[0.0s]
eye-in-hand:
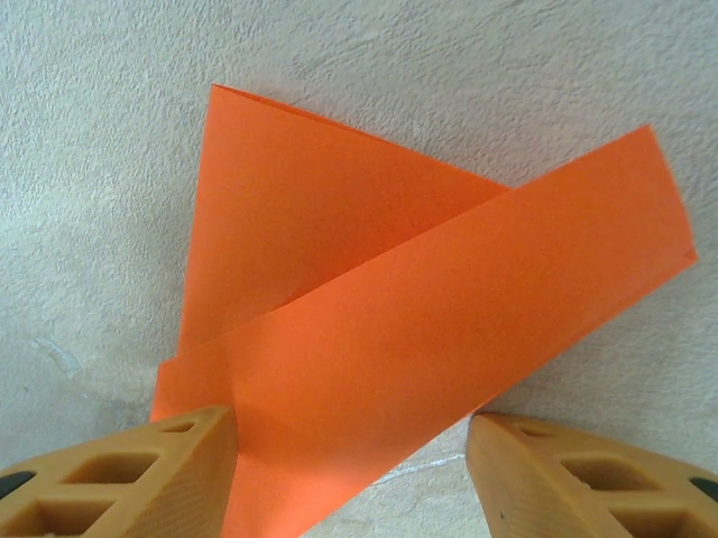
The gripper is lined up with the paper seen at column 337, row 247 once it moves 0.2 in to the left and 1.6 in up.
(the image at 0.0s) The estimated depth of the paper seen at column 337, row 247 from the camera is 2.9 in.
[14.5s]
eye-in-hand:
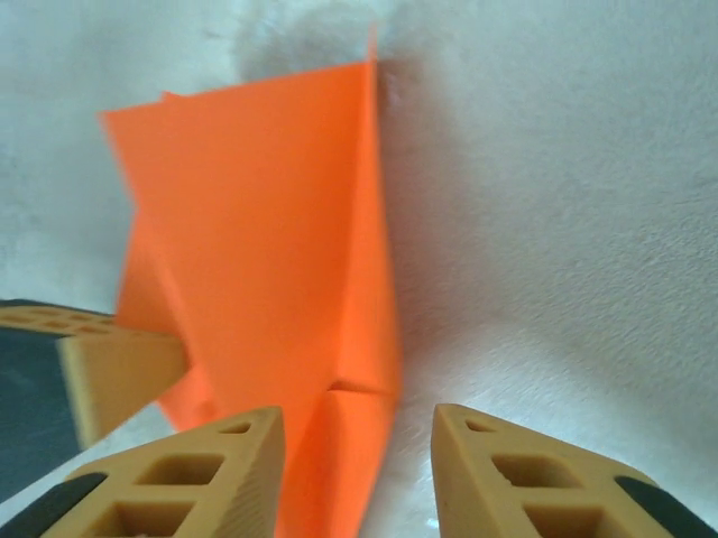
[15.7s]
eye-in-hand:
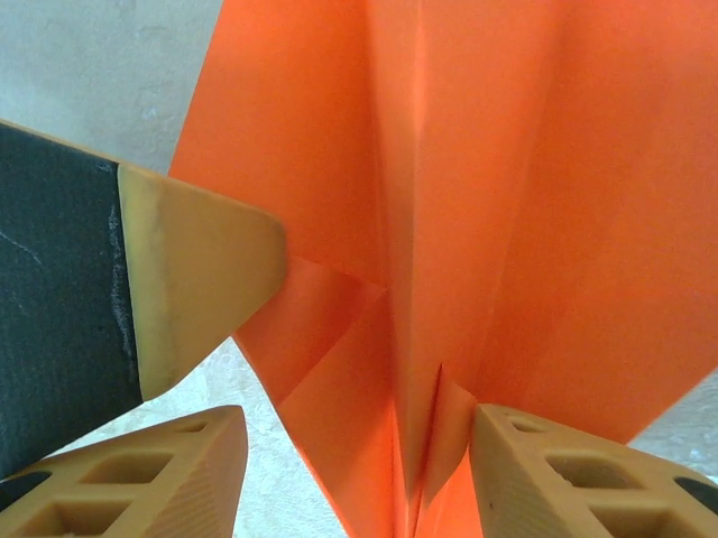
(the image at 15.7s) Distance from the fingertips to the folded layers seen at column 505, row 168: 2.5 in.
